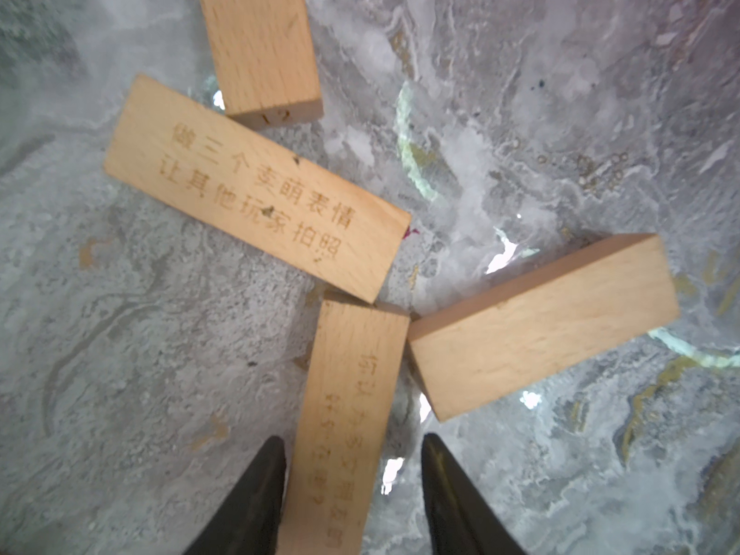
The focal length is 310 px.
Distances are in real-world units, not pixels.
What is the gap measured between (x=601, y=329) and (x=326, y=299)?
0.078 meters

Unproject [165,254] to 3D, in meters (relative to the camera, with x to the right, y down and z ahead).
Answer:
(-0.061, -0.006, 0.089)

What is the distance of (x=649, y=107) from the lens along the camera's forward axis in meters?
0.101

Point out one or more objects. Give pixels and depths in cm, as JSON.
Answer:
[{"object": "engraved block", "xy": [348, 408], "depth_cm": 8.7}]

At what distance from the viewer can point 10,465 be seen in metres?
0.091

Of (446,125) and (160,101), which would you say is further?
(446,125)

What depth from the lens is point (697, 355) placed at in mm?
113

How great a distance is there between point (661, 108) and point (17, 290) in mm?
202

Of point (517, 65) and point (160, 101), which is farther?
point (517, 65)

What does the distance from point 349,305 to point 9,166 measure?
103 mm

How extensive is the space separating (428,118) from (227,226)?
2.54 inches

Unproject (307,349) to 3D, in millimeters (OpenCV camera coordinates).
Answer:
(-20, 21, 98)

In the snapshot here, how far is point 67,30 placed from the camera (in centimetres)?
8.0

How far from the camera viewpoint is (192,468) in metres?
0.098

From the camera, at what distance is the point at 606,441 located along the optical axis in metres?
0.113

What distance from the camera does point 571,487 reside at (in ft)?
0.372

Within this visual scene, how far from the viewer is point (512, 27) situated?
9.3 cm
